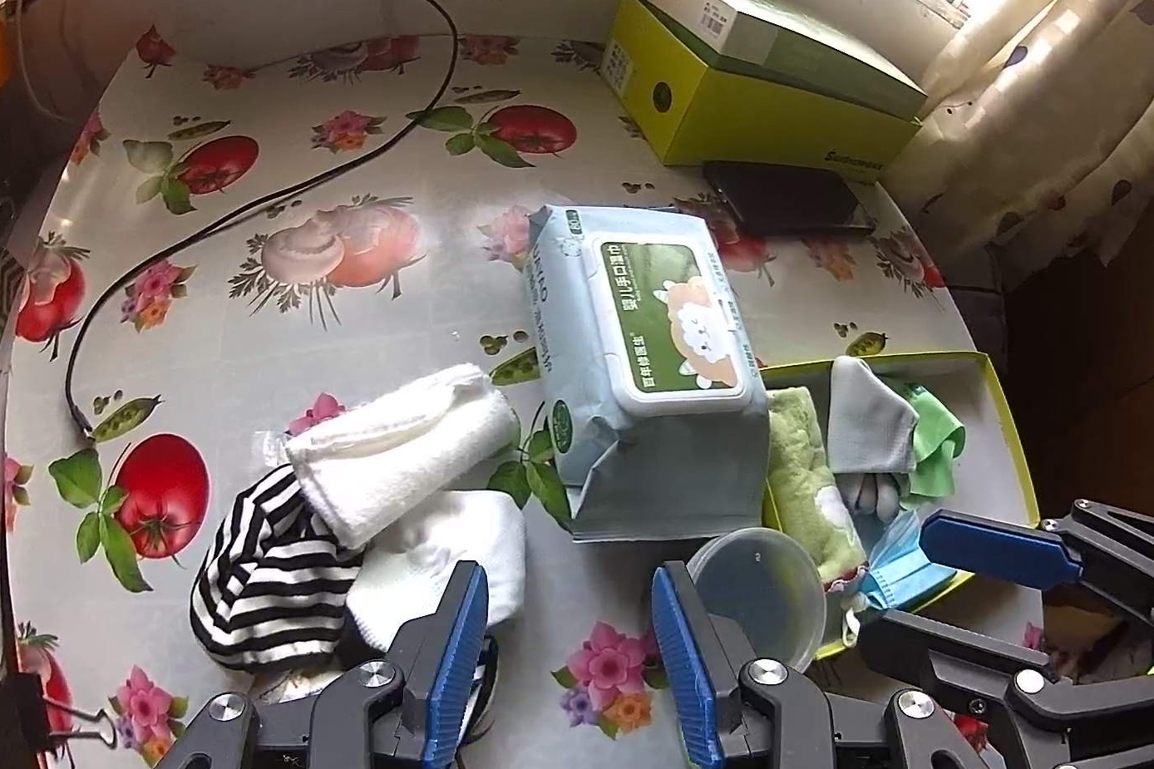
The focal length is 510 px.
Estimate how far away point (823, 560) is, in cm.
22.4
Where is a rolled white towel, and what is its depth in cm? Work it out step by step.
Position in the image: (401, 445)
Edge pixels: (373, 402), (437, 492)
Size in the image = √((437 − 373)² + (492 − 402)²) = 110 px
True size ≈ 4.6 cm
Depth = focal length × true size / size in the image = 510 × 4.6 / 110 = 21.3 cm
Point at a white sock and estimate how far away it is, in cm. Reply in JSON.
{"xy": [469, 544], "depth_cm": 20.3}
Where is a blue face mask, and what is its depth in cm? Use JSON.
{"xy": [901, 578], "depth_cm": 23.0}
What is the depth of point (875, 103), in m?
0.301
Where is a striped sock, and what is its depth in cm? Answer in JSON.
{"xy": [268, 578], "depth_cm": 16.6}
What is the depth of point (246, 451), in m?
0.225
